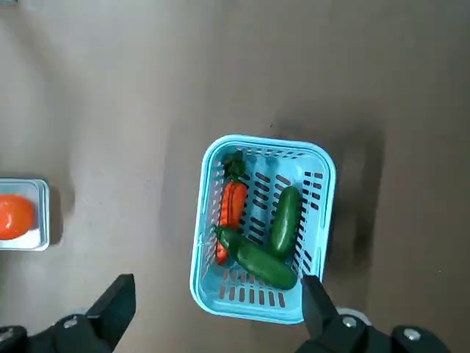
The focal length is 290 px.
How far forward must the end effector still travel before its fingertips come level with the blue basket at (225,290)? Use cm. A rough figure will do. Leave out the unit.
31

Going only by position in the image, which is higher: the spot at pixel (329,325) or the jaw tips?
the jaw tips

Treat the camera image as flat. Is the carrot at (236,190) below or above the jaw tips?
above

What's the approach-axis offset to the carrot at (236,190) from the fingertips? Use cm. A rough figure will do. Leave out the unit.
38

